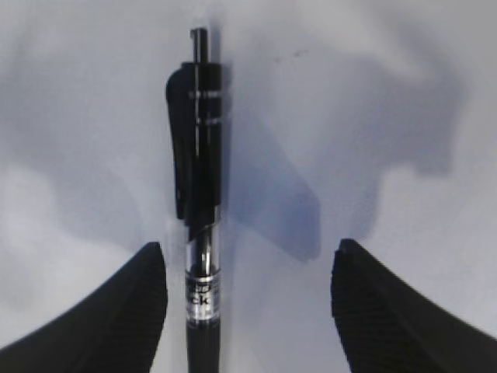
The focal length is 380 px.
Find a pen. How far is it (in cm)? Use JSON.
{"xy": [200, 202], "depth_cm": 11.6}
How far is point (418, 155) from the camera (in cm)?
12.0
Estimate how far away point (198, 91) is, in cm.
10.7
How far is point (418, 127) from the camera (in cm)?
11.7
